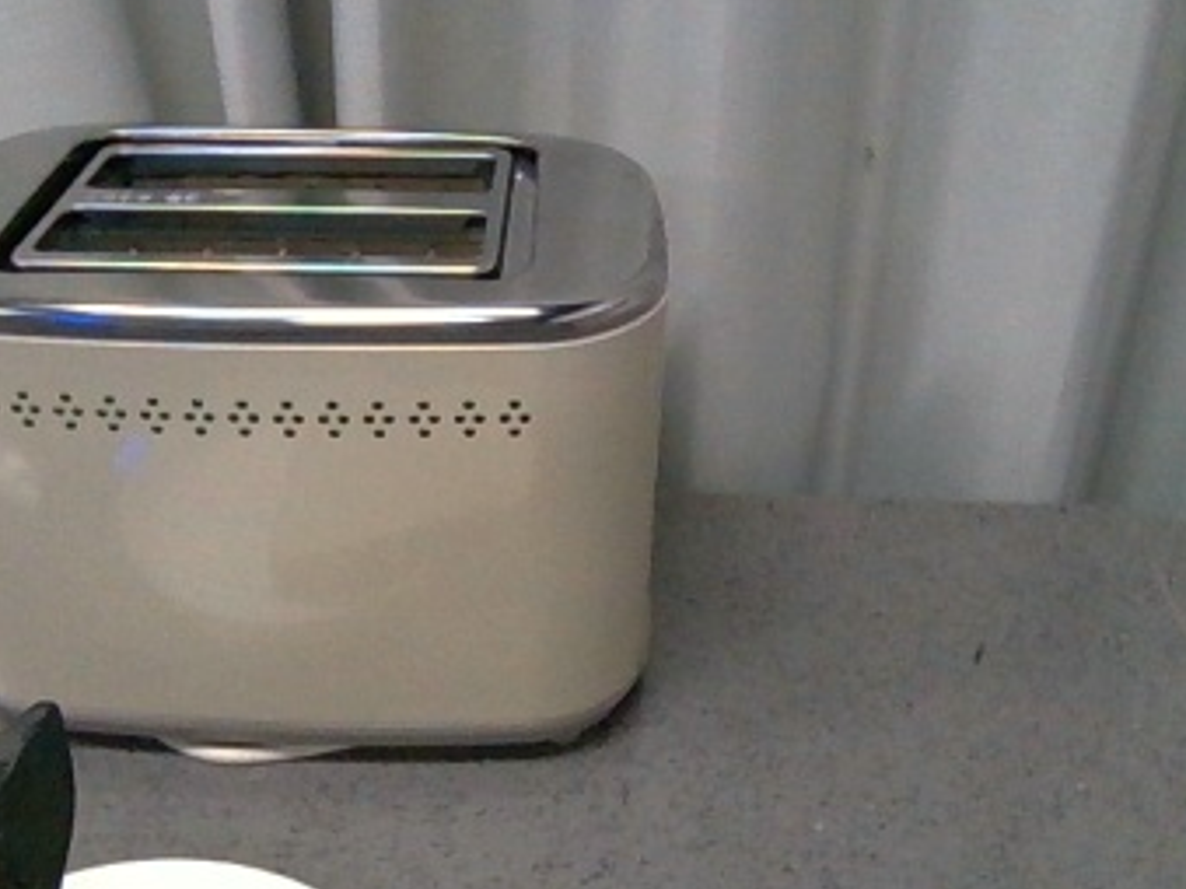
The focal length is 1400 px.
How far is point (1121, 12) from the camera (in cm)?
51.8
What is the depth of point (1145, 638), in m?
0.555
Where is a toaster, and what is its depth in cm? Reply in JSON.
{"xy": [278, 414], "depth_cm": 41.6}
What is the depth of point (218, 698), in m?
0.475
